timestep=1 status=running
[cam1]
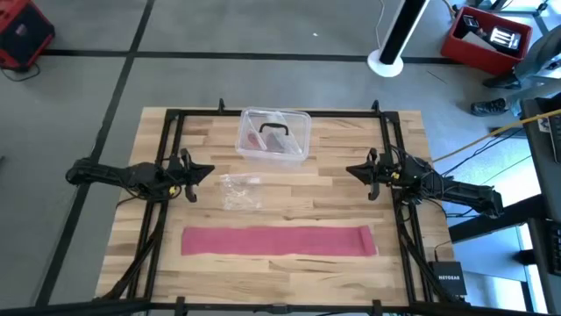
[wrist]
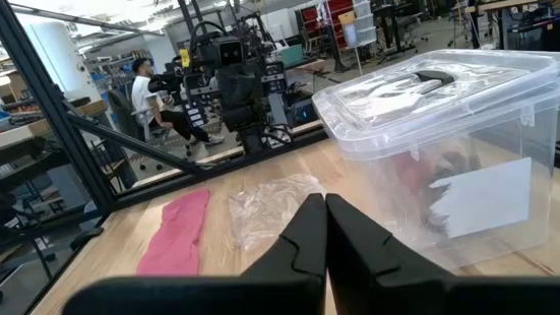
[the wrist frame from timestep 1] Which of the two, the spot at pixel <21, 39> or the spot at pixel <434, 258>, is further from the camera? My answer is the spot at pixel <21, 39>.
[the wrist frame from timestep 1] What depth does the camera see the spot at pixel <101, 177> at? Looks like 74.5 cm.
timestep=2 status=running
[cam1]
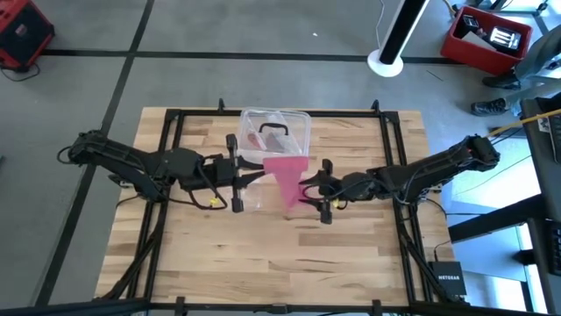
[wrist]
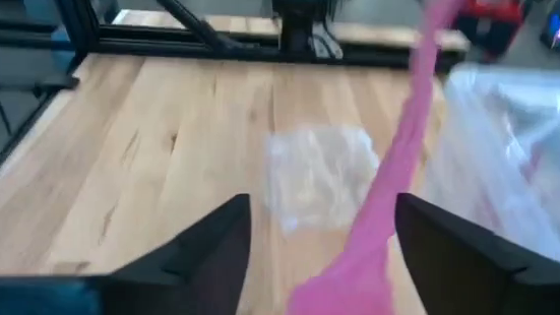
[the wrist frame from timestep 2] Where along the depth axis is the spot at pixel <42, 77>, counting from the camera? It's 51.6 cm away.
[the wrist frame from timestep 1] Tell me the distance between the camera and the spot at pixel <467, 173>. Depth: 25.6 cm.
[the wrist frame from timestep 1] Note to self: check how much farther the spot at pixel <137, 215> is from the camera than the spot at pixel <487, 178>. The spot at pixel <137, 215> is farther by 43.7 cm.
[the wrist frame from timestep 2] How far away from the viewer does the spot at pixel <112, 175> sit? Estimated at 39.3 cm.
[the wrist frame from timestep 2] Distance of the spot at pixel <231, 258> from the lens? Estimated at 8.4 cm.
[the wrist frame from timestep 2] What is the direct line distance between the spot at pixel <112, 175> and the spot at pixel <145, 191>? 4.9 cm or so.
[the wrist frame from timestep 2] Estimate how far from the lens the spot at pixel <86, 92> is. Around 50.0 cm.
